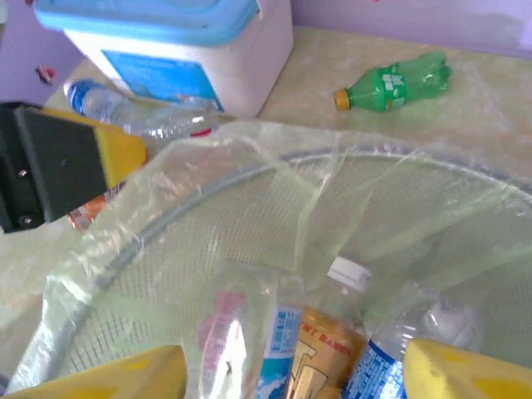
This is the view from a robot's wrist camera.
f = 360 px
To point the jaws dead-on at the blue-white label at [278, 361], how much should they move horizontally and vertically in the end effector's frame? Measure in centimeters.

left: 0.7cm, down: 8.7cm

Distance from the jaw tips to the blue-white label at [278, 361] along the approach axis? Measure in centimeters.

roughly 8.2cm

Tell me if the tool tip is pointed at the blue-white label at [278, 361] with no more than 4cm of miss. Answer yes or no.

no

